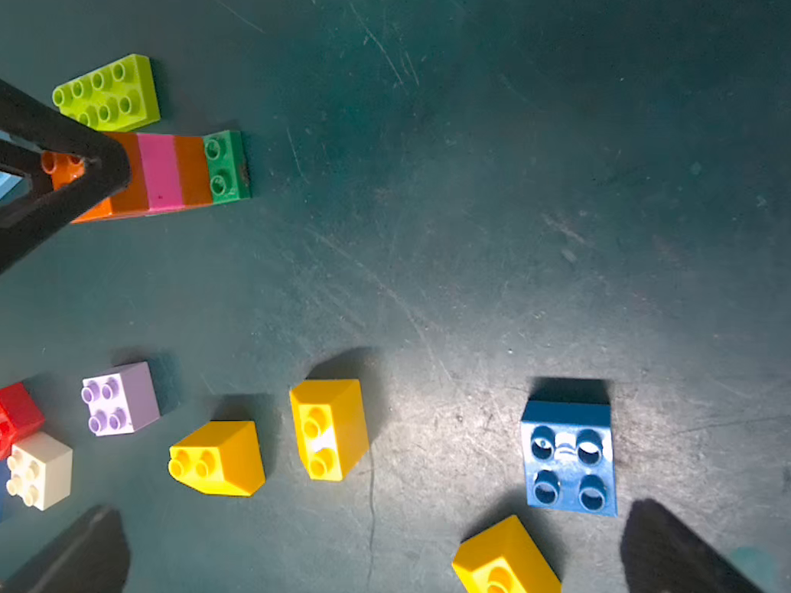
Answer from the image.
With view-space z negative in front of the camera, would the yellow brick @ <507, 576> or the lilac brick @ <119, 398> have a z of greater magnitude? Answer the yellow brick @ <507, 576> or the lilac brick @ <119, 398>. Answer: The lilac brick
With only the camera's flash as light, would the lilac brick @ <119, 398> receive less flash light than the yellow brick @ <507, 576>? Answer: Yes
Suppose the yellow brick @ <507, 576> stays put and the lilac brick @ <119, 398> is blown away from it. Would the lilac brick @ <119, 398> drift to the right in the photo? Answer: No
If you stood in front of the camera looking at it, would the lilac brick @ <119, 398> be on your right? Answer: Yes
